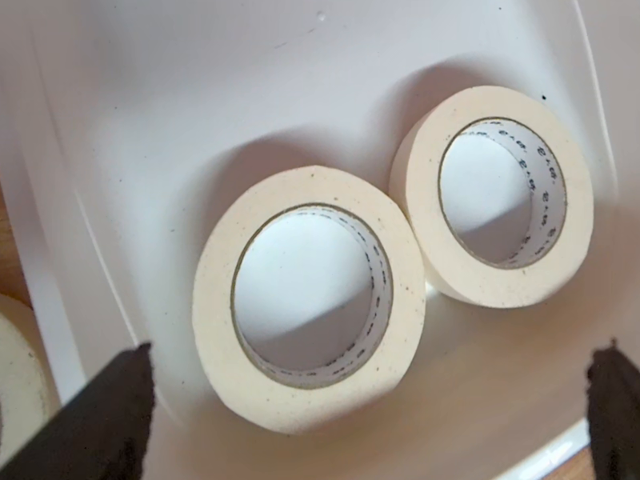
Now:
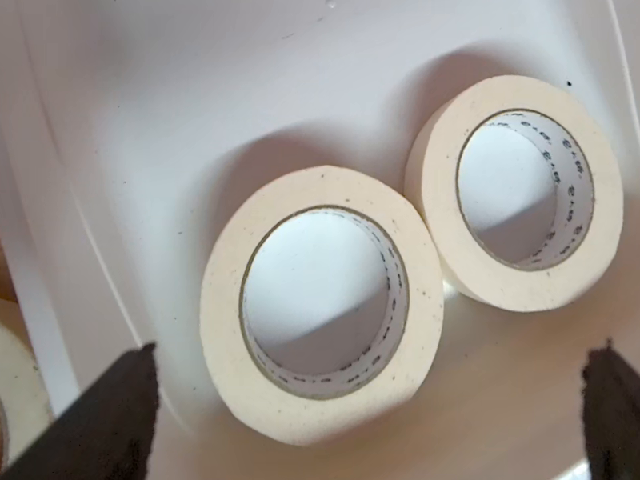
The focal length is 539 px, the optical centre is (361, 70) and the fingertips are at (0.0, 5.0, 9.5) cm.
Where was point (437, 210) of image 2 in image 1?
[420, 210]
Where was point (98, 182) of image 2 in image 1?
[95, 179]
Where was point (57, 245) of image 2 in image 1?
[61, 231]
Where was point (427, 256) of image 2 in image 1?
[411, 254]
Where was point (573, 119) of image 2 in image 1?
[547, 128]
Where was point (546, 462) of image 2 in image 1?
[519, 445]
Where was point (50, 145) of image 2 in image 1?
[53, 139]
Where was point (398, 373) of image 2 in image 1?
[381, 364]
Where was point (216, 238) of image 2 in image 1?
[209, 233]
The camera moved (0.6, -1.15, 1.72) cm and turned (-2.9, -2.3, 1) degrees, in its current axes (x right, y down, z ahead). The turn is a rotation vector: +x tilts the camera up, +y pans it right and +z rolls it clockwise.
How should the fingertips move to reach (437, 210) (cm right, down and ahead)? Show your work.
In image 1: (420, 210)
Lens distortion: small
With the camera's turn undone = (420, 210) rotated by (2.9, 2.3, -1) degrees = (443, 181)
Shift in y = 181 - 210 = -29 px
Pixels from centre = 181 - 70 = 111 px
Depth = (focal length × move down - pixels from centre × move ahead) / shift = (539 × (-1.15) - 111 × 1.72) / (-29) = (-619.85 - 190.92) / (-29) = -810.77 / (-29) = 28.0 cm
Right of the camera ≈ 4.0 cm
Down from the camera ≈ 6.8 cm
Offset = (right, down, depth) - fingertips = (4.0, 6.8, 28.0) - (0.0, 5.0, 9.5) = (4.0, 1.8, 18.5) cm
Between the fingers? no
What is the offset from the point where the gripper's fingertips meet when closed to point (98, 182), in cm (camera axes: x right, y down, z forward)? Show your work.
In image 1: (95, 179)
Lens distortion: small
With the camera's turn undone = (95, 179) rotated by (2.9, 2.3, -1) degrees = (125, 153)
Shift in y = 153 - 182 = -29 px
Pixels from centre = 153 - 70 = 83 px
Depth = (focal length × move down - pixels from centre × move ahead) / shift = (539 × (-1.15) - 83 × 1.72) / (-29) = (-619.85 - 142.76) / (-29) = -762.61 / (-29) = 26.3 cm
Right of the camera ≈ -12.9 cm
Down from the camera ≈ 5.1 cm
Offset = (right, down, depth) - fingertips = (-12.9, 5.1, 26.3) - (0.0, 5.0, 9.5) = (-12.9, 0.1, 16.8) cm
Between the fingers? no
